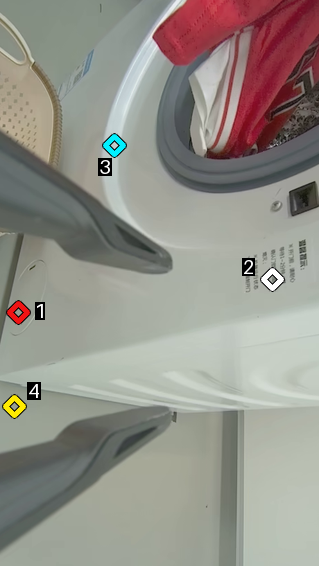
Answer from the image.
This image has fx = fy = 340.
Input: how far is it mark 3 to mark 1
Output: About 10.6 inches.
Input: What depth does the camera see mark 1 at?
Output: About 19.5 inches.
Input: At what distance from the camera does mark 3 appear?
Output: About 19.2 inches.
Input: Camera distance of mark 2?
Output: About 9.3 inches.
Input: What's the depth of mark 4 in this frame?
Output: About 20.7 inches.
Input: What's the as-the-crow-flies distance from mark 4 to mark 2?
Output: About 18.4 inches.
